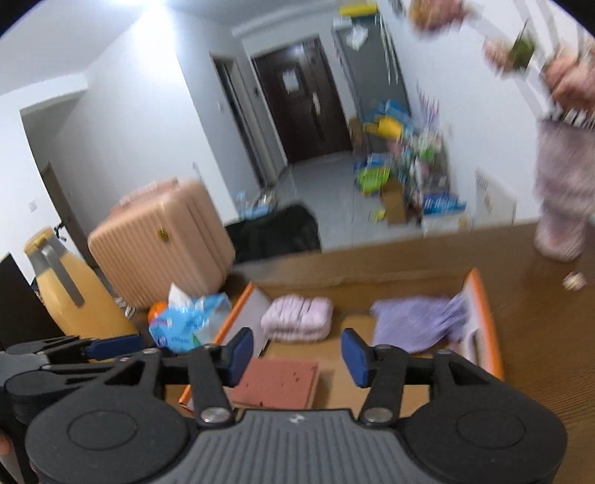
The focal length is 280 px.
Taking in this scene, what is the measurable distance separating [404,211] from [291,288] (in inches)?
70.53

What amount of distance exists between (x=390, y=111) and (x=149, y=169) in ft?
8.28

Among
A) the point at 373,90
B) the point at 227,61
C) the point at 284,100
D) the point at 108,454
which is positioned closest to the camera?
the point at 108,454

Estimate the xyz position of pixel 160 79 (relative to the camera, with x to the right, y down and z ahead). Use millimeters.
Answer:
(-1371, -1863, 2002)

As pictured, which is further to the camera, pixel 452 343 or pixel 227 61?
pixel 227 61

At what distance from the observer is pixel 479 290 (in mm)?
273

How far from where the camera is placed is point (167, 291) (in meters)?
0.54

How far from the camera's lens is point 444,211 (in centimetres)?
148.0

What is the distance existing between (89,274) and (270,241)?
846 millimetres

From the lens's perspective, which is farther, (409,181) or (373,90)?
(373,90)

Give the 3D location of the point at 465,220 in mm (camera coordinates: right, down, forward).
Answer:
(924, -268, 1328)

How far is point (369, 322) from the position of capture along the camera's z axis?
38.6 cm

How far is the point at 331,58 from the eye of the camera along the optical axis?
11.027 feet

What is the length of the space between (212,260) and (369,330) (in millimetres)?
326

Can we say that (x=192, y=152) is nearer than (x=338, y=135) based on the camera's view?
Yes

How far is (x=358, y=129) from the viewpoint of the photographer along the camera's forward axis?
3.46m

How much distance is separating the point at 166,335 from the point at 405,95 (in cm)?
285.6

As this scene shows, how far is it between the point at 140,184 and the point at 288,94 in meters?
2.72

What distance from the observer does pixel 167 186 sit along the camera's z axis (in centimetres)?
49.1

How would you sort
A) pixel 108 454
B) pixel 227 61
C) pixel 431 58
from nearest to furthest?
pixel 108 454 < pixel 431 58 < pixel 227 61

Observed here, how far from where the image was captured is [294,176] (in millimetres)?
4058

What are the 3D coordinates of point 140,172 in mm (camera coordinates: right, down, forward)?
(-1791, -1084, 2632)

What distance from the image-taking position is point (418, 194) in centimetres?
183.0
